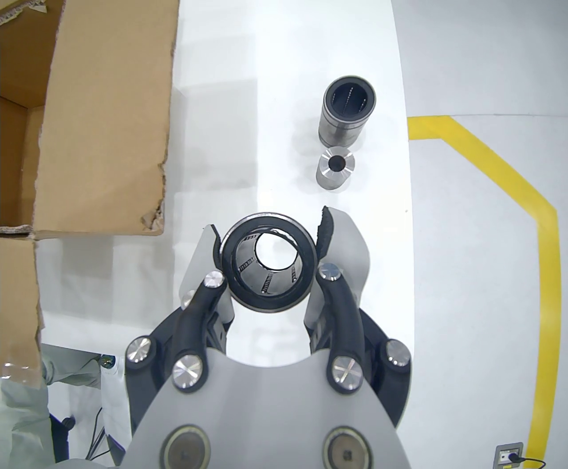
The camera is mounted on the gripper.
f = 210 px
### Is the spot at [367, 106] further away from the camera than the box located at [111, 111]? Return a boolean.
True

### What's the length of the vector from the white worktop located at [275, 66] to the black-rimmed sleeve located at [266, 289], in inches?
12.4

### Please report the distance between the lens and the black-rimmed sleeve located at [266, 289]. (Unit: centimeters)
10.5

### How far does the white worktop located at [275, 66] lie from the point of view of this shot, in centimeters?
29.0

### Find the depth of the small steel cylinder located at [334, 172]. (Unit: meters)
0.224

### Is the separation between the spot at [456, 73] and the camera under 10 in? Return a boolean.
False

